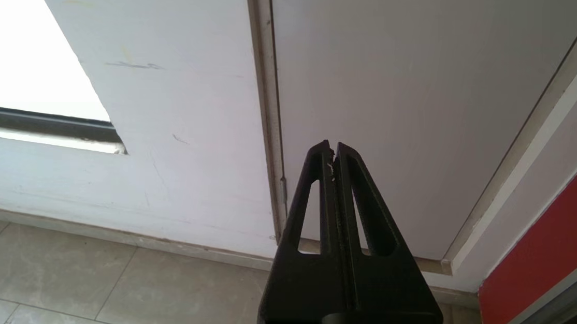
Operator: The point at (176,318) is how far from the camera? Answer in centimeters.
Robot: 113.0 centimeters or so.
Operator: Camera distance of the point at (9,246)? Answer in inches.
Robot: 53.2 inches, roughly.
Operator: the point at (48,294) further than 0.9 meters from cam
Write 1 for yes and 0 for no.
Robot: 1
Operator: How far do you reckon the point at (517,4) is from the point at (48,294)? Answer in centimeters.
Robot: Close to 155.7 centimeters.
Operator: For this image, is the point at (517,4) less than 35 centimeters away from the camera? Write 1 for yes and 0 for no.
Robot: 0
